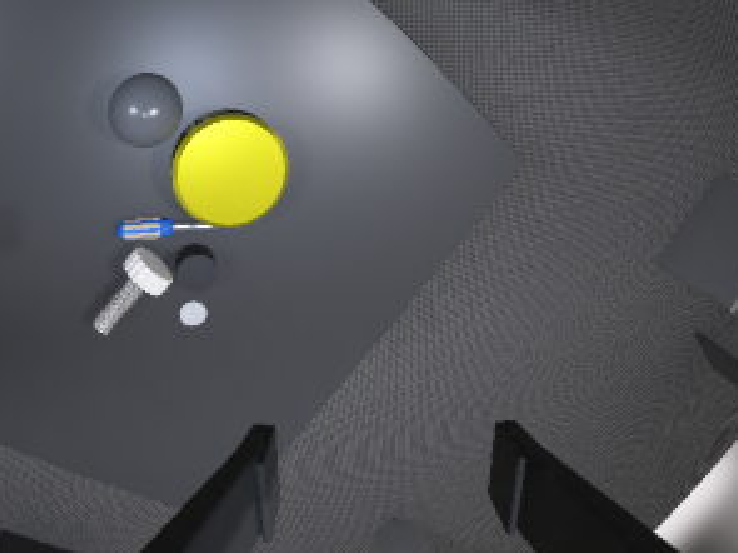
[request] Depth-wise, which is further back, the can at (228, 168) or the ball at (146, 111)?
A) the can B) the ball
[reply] A
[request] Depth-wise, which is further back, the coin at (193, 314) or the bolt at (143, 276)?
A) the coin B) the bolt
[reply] A
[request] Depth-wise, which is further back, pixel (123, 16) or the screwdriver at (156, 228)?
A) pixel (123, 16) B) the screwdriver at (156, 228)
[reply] B
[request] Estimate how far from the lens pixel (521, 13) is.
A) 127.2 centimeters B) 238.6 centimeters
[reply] A
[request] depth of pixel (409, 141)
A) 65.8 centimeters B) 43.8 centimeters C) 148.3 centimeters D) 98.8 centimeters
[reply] B
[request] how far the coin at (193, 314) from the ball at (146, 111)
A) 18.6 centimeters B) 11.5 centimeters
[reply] A
